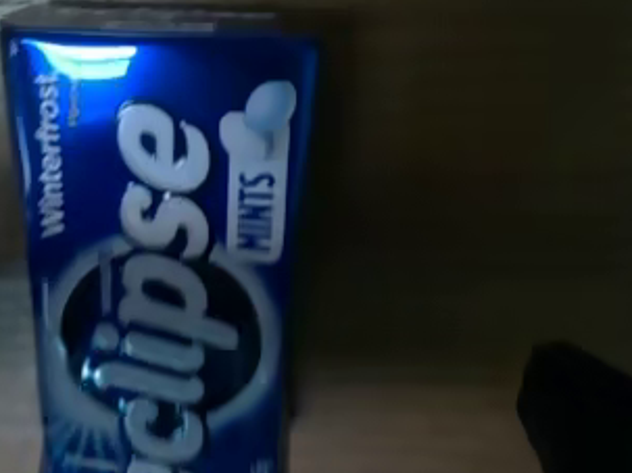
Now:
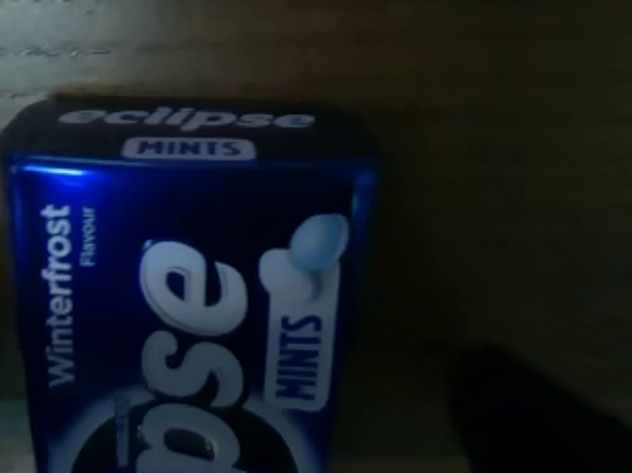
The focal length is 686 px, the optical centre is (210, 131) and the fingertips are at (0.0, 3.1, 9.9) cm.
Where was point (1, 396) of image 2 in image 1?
[8, 277]
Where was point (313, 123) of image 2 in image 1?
[274, 17]
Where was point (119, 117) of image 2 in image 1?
[106, 11]
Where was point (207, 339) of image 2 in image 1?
[177, 194]
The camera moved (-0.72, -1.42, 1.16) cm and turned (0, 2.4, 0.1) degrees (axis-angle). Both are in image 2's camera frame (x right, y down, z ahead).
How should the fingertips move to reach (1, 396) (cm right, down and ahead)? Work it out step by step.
Match in image 1: (8, 277)
Lens distortion: small
With the camera's turn undone = (8, 277) rotated by (0, -2.4, -0.1) degrees = (-23, 279)
Parallax in y = 279 - 396 = -117 px
Pixels from centre = 279 - 131 = 148 px
Depth = (focal length · move down - pixels from centre · move ahead) / parallax = (686 · (-1.42) - 148 · 1.16) / (-117) = (-974.12 - 171.68) / (-117) = -1145.8 / (-117) = 9.8 cm
Right of the camera = (x - centre x) · depth / focal length = (1 - 210) · 9.8 / 686 = -3.0 cm
Down from the camera = (y - centre y) · depth / focal length = (396 - 131) · 9.8 / 686 = 3.8 cm
Offset = (right, down, depth) - fingertips = (-3.0, 3.8, 9.8) - (0.0, 3.1, 9.9) = (-3.0, 0.7, -0.1) cm
Between the fingers? maybe
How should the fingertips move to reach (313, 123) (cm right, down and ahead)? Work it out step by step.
Match in image 1: (274, 17)
Lens distortion: small
With the camera's turn undone = (274, 17) rotated by (0, -2.4, -0.1) degrees = (245, 17)
Parallax in y = 17 - 123 = -106 px
Pixels from centre = 17 - 131 = -114 px
Depth = (focal length · move down - pixels from centre · move ahead) / parallax = (686 · (-1.42) - (-114) · 1.16) / (-106) = (-974.12 - (-132.24)) / (-106) = -841.88 / (-106) = 7.9 cm
Right of the camera = (x - centre x) · depth / focal length = (313 - 210) · 7.9 / 686 = 1.2 cm
Down from the camera = (y - centre y) · depth / focal length = (123 - 131) · 7.9 / 686 = -0.1 cm
Offset = (right, down, depth) - fingertips = (1.2, -0.1, 7.9) - (0.0, 3.1, 9.9) = (1.2, -3.2, -2.0) cm
Between the fingers? no
